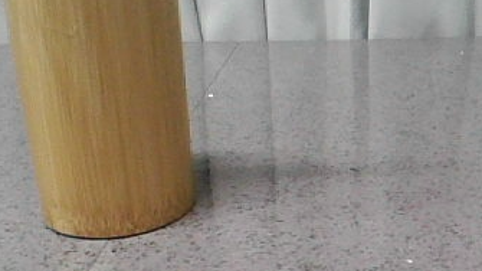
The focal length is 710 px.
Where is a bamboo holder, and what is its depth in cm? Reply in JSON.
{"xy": [92, 16], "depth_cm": 31.4}
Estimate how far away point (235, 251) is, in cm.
34.1
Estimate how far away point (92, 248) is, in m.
0.35
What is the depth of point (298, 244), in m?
0.35
